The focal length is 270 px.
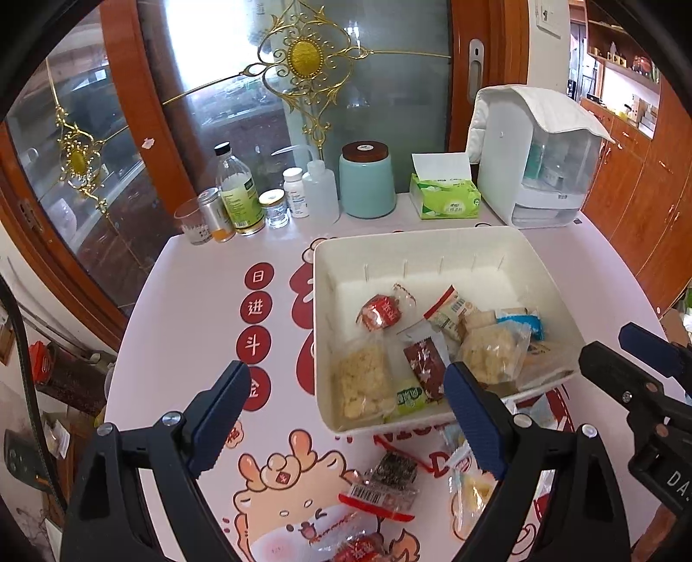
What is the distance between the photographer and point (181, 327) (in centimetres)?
39.3

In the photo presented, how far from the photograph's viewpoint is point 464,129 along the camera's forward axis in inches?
18.25

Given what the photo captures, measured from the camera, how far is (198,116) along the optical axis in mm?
390

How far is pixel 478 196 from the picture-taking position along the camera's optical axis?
0.454 m

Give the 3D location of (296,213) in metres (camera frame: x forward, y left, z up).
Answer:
(0.529, 0.099, 0.165)

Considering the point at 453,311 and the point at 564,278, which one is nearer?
the point at 453,311

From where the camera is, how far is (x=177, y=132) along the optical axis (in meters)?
0.402

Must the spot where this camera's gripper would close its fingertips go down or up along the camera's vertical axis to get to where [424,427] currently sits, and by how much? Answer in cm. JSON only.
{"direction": "down", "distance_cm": 11.6}

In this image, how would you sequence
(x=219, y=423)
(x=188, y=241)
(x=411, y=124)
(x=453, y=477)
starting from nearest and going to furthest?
(x=219, y=423), (x=453, y=477), (x=411, y=124), (x=188, y=241)

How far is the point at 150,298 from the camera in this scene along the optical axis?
1.459ft

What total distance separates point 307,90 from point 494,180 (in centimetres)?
41.0

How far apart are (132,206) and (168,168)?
117.3 centimetres

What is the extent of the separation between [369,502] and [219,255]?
1.622ft

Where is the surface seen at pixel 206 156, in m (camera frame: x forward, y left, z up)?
(0.463, 0.295, 0.294)

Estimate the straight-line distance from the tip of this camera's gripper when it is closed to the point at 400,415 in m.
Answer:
0.183

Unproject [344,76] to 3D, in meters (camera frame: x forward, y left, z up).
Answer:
(0.382, 0.000, 0.412)

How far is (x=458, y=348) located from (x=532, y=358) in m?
0.098

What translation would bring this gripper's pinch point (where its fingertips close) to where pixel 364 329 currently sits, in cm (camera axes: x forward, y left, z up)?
(22.9, -2.8, -1.5)

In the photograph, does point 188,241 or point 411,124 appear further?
point 188,241

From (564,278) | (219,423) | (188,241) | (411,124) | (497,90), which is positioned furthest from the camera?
(188,241)

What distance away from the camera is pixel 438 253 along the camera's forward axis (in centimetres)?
37.7

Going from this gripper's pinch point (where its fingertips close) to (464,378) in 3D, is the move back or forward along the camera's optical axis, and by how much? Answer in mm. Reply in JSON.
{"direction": "back", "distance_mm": 39}

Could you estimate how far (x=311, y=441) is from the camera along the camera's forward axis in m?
0.273

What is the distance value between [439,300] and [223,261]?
1.305ft

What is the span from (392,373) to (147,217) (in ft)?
5.827

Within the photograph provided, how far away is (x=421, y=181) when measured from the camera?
473mm

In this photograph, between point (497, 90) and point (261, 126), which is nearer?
point (497, 90)
